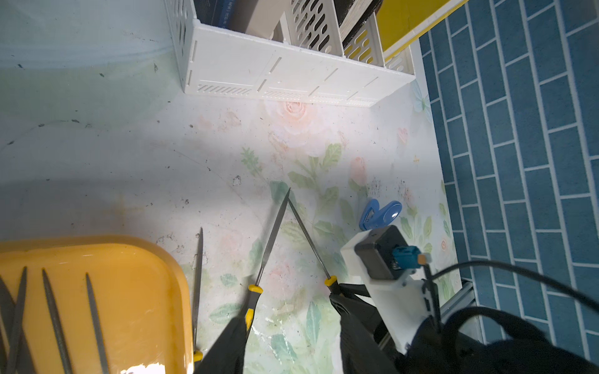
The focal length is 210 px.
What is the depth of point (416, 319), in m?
0.181
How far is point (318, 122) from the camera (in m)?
0.339
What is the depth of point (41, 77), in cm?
17.8
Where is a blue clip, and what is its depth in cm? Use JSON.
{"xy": [379, 213], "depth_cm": 34.1}
